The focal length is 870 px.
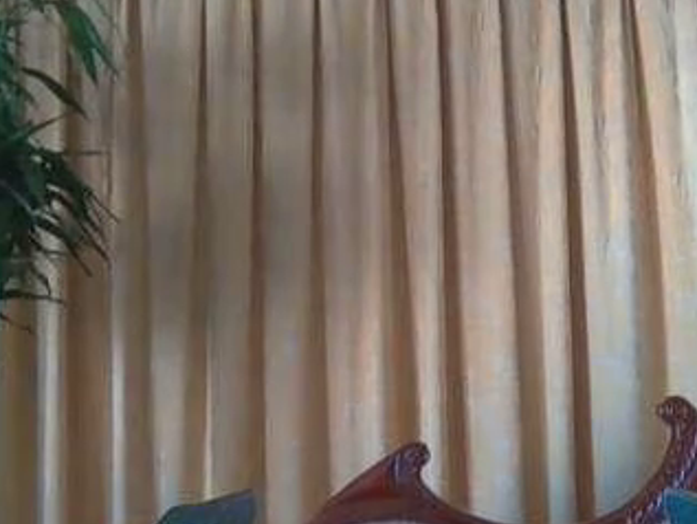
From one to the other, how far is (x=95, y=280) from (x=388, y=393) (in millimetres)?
888

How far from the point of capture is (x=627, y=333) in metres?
2.28

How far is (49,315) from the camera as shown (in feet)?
8.15

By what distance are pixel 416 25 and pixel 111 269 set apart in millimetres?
1108

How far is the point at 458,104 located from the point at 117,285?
1.09 meters

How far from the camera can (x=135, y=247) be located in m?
2.51

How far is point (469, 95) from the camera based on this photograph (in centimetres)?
244.2

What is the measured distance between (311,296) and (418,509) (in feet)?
2.68

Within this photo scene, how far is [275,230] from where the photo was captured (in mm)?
2470

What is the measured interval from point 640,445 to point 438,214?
2.733 ft

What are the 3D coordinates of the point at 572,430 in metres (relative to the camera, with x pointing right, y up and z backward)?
(0.606, -0.455, -2.284)

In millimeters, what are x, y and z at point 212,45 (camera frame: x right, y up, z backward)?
(-387, 619, -2555)

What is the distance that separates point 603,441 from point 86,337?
1.46 metres

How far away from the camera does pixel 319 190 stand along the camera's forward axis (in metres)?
2.47

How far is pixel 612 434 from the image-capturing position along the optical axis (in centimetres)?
226.0

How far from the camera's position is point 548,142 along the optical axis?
7.845ft

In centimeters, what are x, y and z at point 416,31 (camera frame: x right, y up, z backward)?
(19.6, 65.1, -248.7)

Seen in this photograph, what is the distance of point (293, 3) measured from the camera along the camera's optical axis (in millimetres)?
2542
